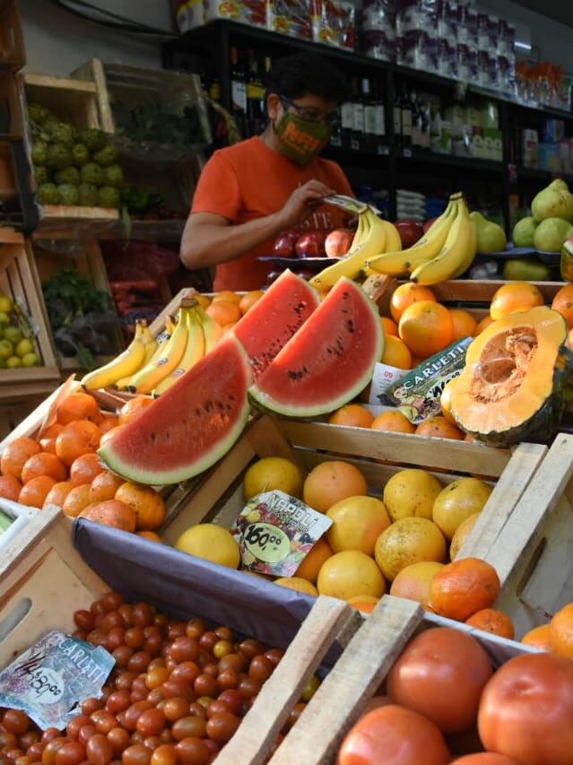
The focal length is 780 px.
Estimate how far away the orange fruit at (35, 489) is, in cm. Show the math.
Edge pixels: (45, 475), (26, 505)
True size ≈ 8.3 cm
Size in the image = √((45 − 26)² + (505 − 475)²) = 36 px
Depth = focal length × true size / size in the image = 780 × 8.3 / 36 = 179.8 cm
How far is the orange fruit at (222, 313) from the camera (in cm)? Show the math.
Edge pixels: (206, 312), (243, 312)
True size ≈ 11.3 cm
Size in the image = 243 − 206 = 37 px
Depth = focal length × true size / size in the image = 780 × 11.3 / 37 = 238.2 cm
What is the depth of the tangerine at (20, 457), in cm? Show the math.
Edge pixels: (31, 438), (4, 475)
True size ≈ 11.7 cm
Size in the image = √((31 − 4)² + (475 − 438)²) = 46 px
Depth = focal length × true size / size in the image = 780 × 11.7 / 46 = 198.4 cm
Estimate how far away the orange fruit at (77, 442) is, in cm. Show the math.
Edge pixels: (54, 443), (99, 443)
True size ≈ 11.1 cm
Size in the image = 99 − 54 = 45 px
Depth = focal length × true size / size in the image = 780 × 11.1 / 45 = 192.4 cm
